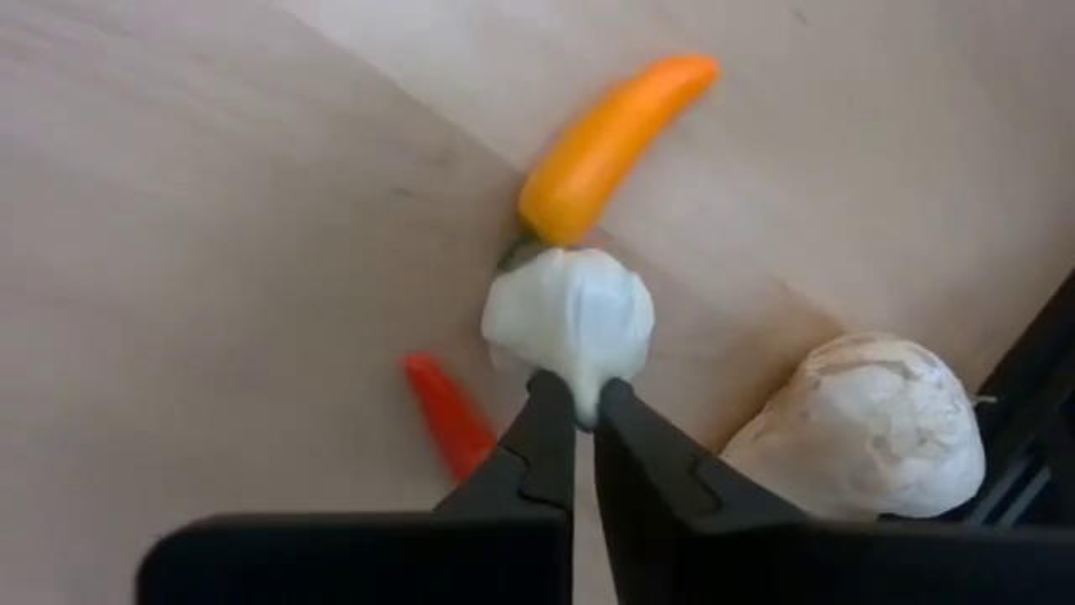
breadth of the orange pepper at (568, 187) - 14 millimetres
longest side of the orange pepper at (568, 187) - 50 millimetres
